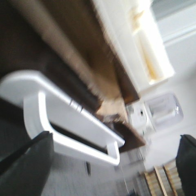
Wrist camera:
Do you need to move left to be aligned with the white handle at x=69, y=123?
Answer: yes
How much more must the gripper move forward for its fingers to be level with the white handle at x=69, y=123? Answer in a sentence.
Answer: The along-axis distance from the fingertips to the white handle at x=69, y=123 works out to 7.6 centimeters.
